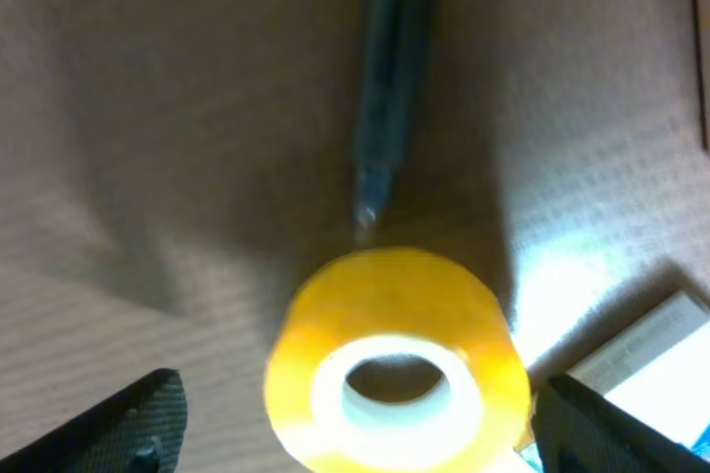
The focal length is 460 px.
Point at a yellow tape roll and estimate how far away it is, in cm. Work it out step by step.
Pixel: (391, 302)
Edges: (268, 364), (523, 367)
Size in the image = √((523 - 268)² + (367 - 364)²) = 255 px
Actual size ≈ 4.9 cm
Distance = focal length × actual size / size in the image = 460 × 4.9 / 255 = 8.8 cm
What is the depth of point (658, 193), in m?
0.092
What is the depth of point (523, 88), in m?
0.086
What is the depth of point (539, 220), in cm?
9.6
